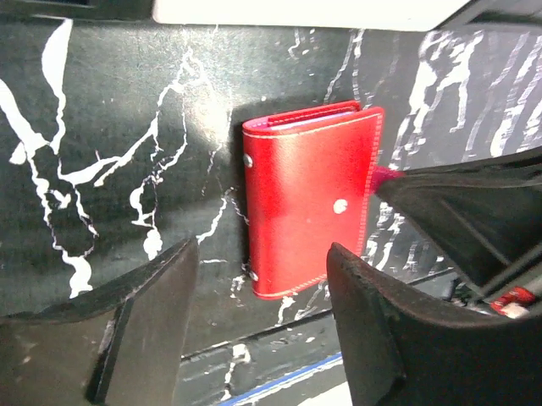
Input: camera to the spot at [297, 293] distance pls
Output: 24.2 centimetres
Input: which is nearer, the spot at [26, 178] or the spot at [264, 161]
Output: the spot at [26, 178]
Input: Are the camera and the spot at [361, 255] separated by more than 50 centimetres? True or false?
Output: false
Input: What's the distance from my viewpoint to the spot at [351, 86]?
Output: 17.8 centimetres
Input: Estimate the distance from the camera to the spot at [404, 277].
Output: 32.1 centimetres
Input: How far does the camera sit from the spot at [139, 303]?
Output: 8.3 centimetres
